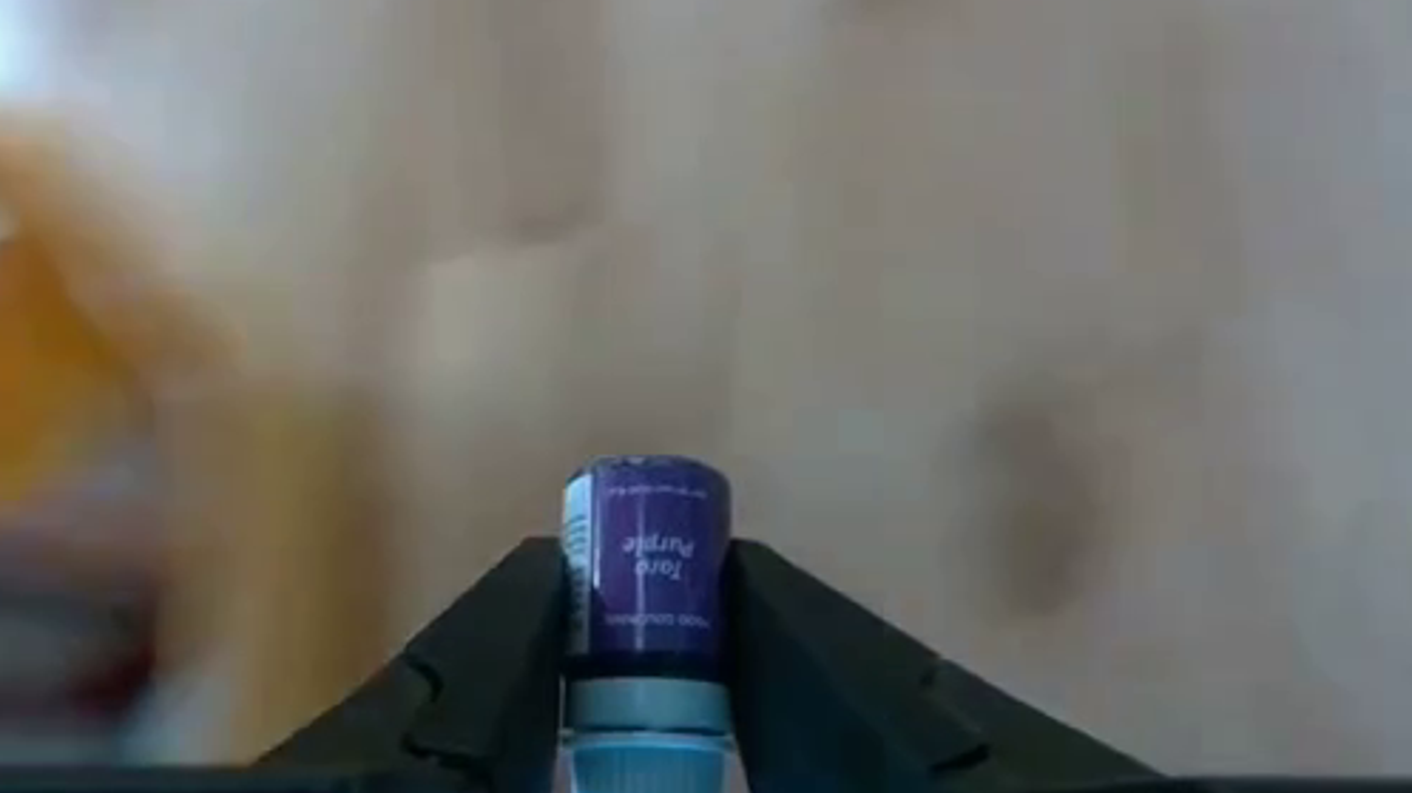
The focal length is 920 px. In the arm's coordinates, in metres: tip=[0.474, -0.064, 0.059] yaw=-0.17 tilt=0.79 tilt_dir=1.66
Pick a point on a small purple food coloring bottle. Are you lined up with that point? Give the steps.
Small purple food coloring bottle: pixel (646, 549)
Where the gripper would land if lowered vertically: (656, 588)
Error right in the picture ≈ 0.002 m
Error up in the picture ≈ 0.000 m
Picture right, in the arm's axes = (cos(yaw), sin(yaw)) = (cos(-0.17), sin(-0.17)) = (0.986, -0.169)
Picture up, in the arm's axes = (-sin(yaw), cos(yaw)) = (0.169, 0.986)
Move = error right × picture right + error up × picture up = 0.002 × (0.986, -0.169) + 0.000 × (0.169, 0.986) = (0.002, 0.000) m
Target = tip + move = (0.474, -0.064) + (0.002, 0.000) = (0.476, -0.064) m
Distance to move = √(0.002² + 0.000²) = 0.002 m
Lined up (within 0.02 m)? 0.002 < 0.02, so yes
